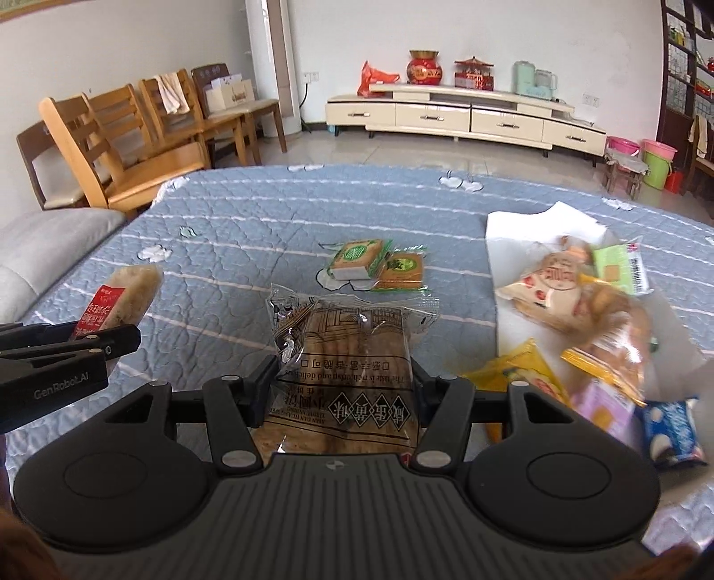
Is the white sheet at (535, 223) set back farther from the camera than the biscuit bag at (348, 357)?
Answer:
yes
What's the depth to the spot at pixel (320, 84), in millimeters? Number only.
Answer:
2651
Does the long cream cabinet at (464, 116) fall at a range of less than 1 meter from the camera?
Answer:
no
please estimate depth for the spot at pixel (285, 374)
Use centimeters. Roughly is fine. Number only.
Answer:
12
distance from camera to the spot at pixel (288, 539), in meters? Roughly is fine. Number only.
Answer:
0.04
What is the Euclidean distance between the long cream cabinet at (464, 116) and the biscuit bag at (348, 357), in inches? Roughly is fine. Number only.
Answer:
106
